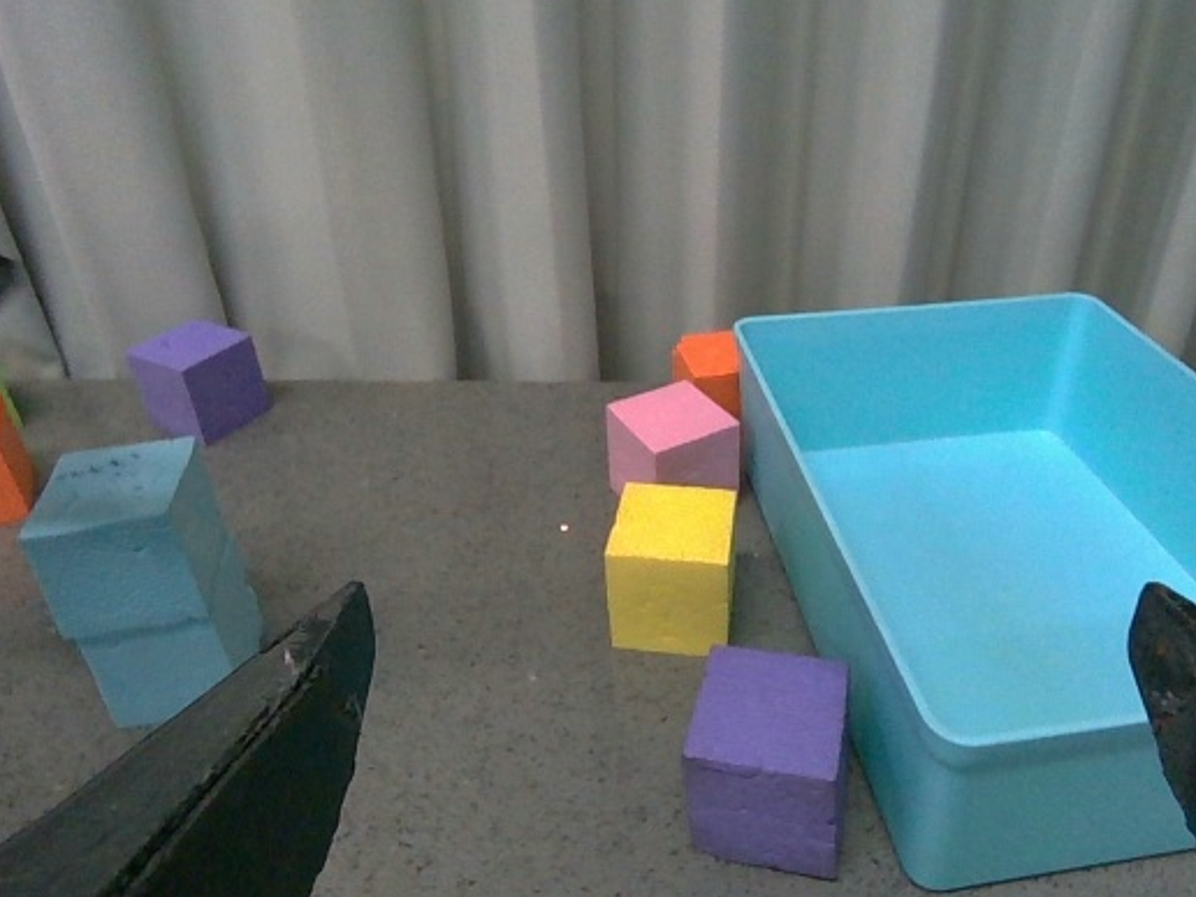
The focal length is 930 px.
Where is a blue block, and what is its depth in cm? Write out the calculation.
Pixel: (124, 538)
Edge pixels: (111, 448), (139, 627)
Size in the image = √((139 - 111)² + (627 - 448)²) = 181 px
True size ≈ 8.0 cm
Distance = focal length · true size / size in the image = 930 · 8.0 / 181 = 41.1 cm
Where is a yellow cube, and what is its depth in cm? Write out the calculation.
Pixel: (668, 552)
Edge pixels: (663, 650), (675, 486)
Size in the image = √((675 - 663)² + (650 - 486)²) = 164 px
True size ≈ 8.2 cm
Distance = focal length · true size / size in the image = 930 · 8.2 / 164 = 46.5 cm
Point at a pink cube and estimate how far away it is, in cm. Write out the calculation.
Pixel: (668, 434)
Edge pixels: (609, 438), (738, 433)
Size in the image = √((738 - 609)² + (438 - 433)²) = 129 px
True size ≈ 7.8 cm
Distance = focal length · true size / size in the image = 930 · 7.8 / 129 = 56.2 cm
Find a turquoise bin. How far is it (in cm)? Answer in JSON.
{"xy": [976, 471], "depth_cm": 59.9}
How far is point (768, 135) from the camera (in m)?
0.674
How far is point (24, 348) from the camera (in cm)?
71.5
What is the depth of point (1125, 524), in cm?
54.7
